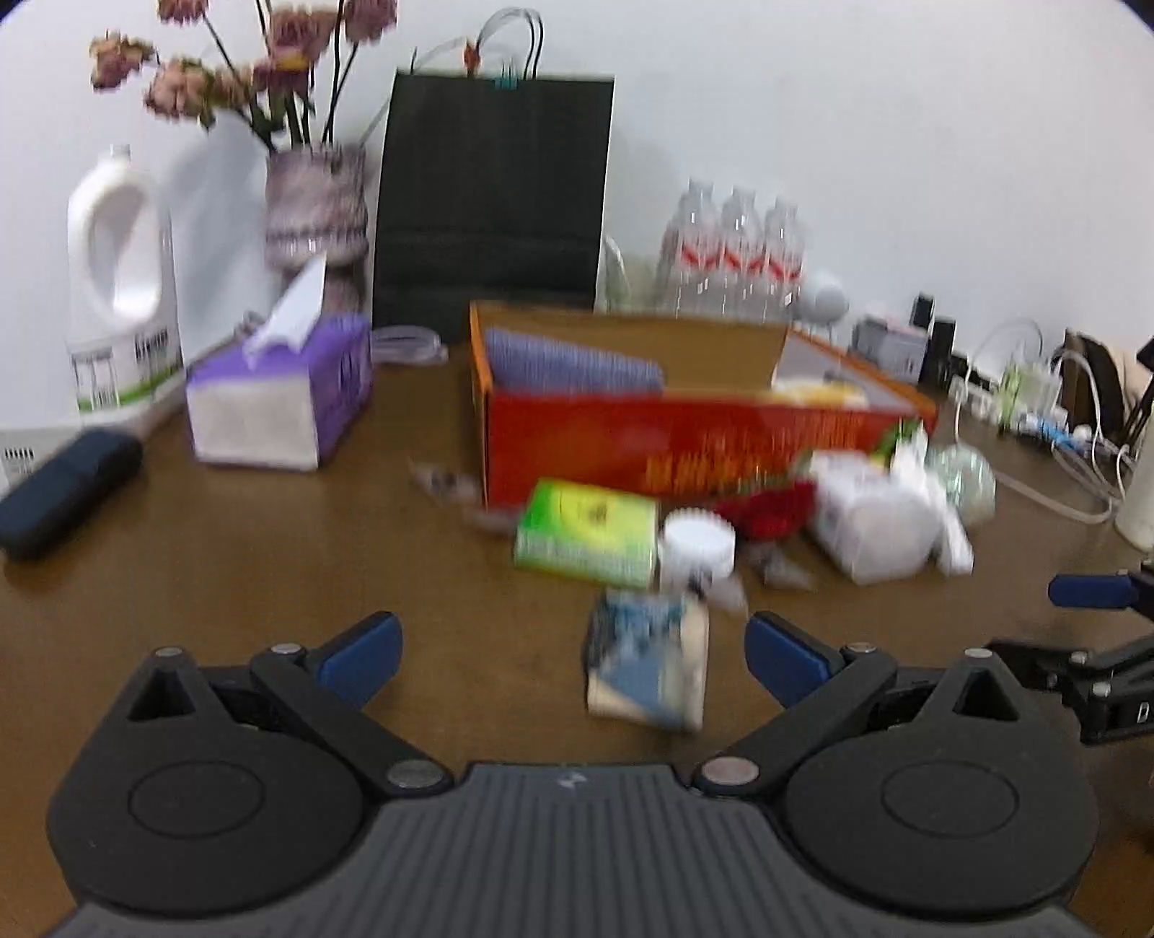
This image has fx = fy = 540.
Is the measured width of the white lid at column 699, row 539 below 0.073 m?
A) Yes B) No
A
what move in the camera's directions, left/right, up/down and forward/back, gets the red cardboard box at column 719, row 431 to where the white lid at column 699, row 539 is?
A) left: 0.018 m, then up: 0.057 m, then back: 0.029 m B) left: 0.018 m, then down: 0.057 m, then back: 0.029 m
B
